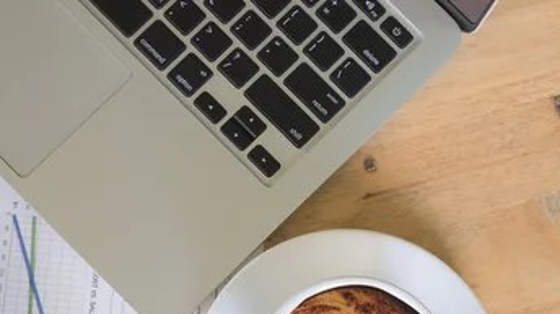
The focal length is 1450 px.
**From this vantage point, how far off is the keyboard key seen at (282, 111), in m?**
Approx. 0.747 m

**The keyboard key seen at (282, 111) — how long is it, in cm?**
Approx. 4.1 cm

